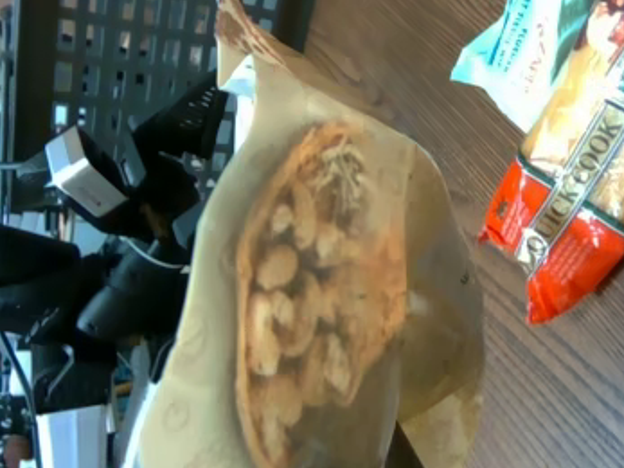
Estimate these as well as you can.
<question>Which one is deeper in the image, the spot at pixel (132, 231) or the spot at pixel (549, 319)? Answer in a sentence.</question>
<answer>That would be the spot at pixel (132, 231).</answer>
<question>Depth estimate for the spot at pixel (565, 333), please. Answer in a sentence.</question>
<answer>The depth is 323 millimetres.</answer>
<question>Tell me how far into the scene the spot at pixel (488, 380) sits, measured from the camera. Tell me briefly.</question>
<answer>375 millimetres.</answer>
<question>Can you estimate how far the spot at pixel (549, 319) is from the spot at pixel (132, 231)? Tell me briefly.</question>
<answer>Just about 273 millimetres.</answer>
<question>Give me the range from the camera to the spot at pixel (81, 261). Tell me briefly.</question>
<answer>423 millimetres, roughly.</answer>
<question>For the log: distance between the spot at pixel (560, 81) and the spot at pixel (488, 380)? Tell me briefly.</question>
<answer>Looks like 193 millimetres.</answer>
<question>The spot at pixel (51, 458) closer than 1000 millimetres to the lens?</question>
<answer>yes</answer>
